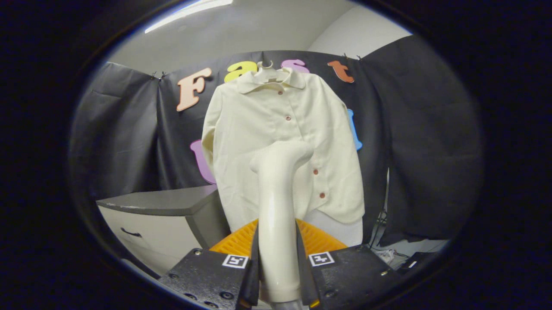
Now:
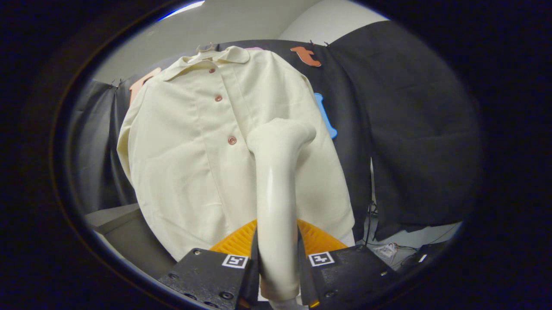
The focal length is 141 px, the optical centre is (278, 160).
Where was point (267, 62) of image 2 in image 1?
[318, 89]
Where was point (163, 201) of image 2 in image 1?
[242, 185]
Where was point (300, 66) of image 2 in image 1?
[336, 81]
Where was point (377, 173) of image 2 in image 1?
[392, 184]
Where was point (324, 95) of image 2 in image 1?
[355, 111]
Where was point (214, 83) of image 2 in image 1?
[283, 105]
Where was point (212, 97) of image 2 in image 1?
[284, 116]
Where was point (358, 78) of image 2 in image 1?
[385, 96]
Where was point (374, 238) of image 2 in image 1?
[378, 244]
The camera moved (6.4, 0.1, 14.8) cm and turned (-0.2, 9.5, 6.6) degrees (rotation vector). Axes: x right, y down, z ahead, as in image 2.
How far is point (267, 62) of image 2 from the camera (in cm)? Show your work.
Same point in image 1: (318, 89)
Lens distortion: too large to triangulate
Depth by eye ≈ 27.3 cm
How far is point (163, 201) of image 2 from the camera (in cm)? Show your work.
Same point in image 1: (242, 185)
Lens distortion: too large to triangulate
Depth by eye ≈ 17.4 cm
